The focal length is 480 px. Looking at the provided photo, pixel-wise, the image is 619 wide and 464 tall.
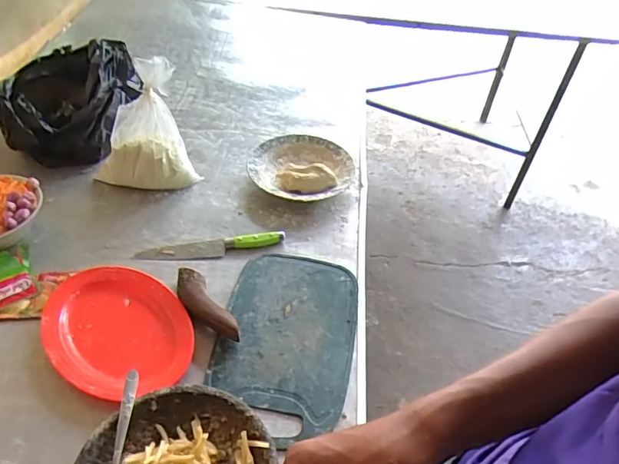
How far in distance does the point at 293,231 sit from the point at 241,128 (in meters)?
0.310

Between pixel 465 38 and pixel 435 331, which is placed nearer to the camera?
pixel 435 331

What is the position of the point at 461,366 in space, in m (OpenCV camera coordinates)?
(0.476, 0.419, 1.491)

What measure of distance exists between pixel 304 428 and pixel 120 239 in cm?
40.6

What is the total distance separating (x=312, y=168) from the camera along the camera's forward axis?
853 mm

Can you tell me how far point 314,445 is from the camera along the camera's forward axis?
1.054ft

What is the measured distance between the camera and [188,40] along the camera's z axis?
1.153m

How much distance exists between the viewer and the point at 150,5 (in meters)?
1.164

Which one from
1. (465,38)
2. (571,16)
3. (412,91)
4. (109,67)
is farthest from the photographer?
(412,91)

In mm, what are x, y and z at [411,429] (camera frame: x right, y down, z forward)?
(68, 131, 317)

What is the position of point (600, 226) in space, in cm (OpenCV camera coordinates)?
(123.4, -2.4, 202.1)

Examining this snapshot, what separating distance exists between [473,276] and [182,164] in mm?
1286

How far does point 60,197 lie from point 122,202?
10.3 cm

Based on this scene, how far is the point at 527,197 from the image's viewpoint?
207.1 centimetres

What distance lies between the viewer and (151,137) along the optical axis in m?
0.809

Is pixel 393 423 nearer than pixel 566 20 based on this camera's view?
Yes

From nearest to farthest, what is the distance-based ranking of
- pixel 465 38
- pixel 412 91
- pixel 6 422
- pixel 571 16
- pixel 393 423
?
1. pixel 393 423
2. pixel 6 422
3. pixel 571 16
4. pixel 465 38
5. pixel 412 91

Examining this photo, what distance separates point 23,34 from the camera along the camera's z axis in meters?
1.023

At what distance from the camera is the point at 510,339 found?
155.5cm

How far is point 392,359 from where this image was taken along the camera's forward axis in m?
1.483

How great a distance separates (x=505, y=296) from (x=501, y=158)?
835 millimetres

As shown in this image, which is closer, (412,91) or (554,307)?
(554,307)

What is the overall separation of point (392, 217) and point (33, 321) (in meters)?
1.465
